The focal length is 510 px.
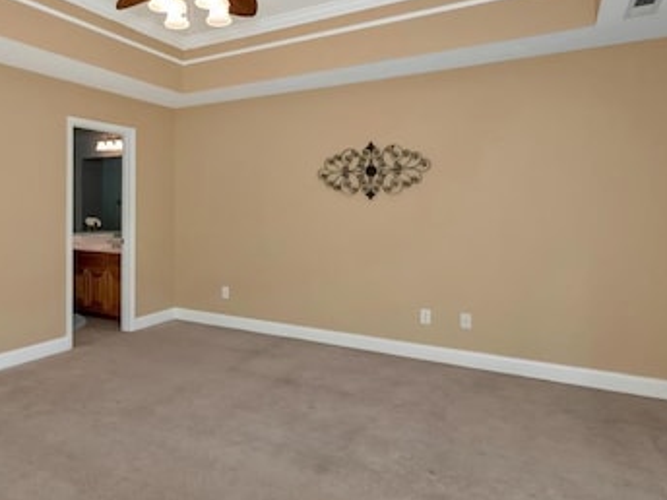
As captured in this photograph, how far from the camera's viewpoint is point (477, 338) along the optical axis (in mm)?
4579

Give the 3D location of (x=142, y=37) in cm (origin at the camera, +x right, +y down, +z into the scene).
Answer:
(-173, -193, 426)

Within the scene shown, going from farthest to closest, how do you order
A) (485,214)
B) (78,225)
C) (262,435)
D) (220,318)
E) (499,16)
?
1. (78,225)
2. (220,318)
3. (485,214)
4. (499,16)
5. (262,435)

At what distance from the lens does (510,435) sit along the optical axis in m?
3.33

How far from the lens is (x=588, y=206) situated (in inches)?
166

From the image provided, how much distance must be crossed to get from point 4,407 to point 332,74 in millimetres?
3587

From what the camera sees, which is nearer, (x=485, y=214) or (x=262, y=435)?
(x=262, y=435)

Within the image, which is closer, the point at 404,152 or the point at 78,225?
the point at 404,152

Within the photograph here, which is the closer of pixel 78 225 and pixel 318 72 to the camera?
pixel 318 72

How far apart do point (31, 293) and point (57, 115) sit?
1.58 m

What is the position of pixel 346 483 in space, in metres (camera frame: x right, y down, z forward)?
(0.03, 1.11, 2.59)

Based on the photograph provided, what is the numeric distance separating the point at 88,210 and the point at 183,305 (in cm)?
303

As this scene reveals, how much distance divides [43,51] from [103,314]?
3130 millimetres

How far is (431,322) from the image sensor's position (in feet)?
15.4

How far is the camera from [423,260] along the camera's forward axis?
4.70 m

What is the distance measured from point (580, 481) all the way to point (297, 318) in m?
2.84

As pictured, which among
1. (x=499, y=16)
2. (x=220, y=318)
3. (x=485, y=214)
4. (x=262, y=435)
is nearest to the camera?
(x=262, y=435)

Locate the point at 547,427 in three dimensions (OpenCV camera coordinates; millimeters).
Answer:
(1214, 1046, 3486)

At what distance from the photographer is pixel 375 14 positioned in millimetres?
4051

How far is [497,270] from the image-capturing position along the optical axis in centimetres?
449

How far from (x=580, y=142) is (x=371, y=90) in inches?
66.0

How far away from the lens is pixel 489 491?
2.67 m

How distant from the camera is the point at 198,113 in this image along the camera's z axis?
5465 millimetres
